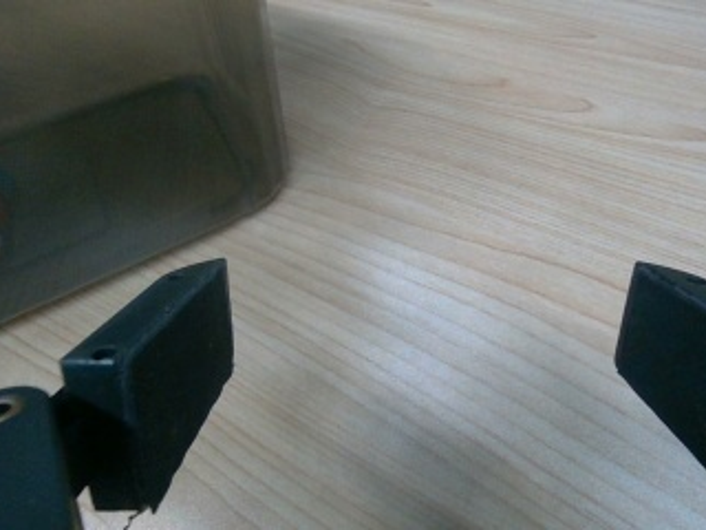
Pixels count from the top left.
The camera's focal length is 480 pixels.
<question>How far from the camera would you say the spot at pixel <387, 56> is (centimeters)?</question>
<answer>Approx. 25.8 cm</answer>
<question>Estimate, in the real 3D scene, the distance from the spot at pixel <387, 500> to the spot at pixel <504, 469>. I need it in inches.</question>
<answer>Approx. 1.3 in</answer>
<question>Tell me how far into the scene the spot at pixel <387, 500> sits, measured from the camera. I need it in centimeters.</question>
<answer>Approx. 12.5 cm</answer>
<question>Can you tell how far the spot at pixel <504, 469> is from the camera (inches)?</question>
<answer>Approx. 5.0 in</answer>
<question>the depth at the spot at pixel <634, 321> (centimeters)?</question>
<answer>Approx. 8.8 cm</answer>
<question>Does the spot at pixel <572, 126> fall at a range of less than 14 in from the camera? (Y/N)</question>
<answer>Y</answer>
